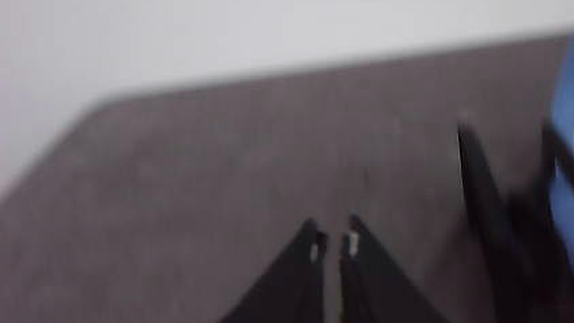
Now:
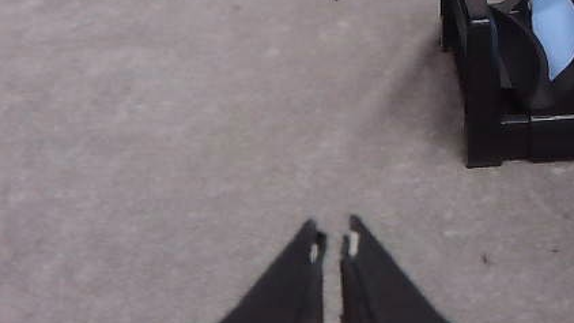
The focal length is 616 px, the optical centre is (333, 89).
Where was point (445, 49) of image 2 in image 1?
[472, 238]
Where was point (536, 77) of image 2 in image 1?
[559, 271]
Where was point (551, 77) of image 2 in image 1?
[573, 273]
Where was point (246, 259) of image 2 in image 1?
out of view
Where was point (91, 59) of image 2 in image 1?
[143, 249]
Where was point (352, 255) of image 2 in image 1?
on the gripper
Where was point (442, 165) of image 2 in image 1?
out of view
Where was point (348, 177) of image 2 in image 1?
out of view
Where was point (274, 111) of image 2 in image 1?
hidden
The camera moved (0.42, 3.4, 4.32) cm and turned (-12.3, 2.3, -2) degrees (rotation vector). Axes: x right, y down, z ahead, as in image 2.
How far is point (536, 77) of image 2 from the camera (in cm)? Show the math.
In image 1: (559, 271)
Lens distortion: small
Without the rotation = (559, 271) rotated by (12.3, -2.3, 2) degrees = (519, 139)
Parallax in y = 139 − 77 = 62 px
Pixels from centre = 139 − 89 = 50 px
Depth = (focal length × move down − pixels from centre × move ahead) ÷ parallax = (616 × 3.4 − 50 × 4.32) ÷ 62 = (2094.4 − 216) ÷ 62 = 1878.4 ÷ 62 = 30.3 cm
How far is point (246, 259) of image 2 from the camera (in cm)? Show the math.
In image 1: out of view, so can't triangulate
Depth by eye ≈ 26.6 cm
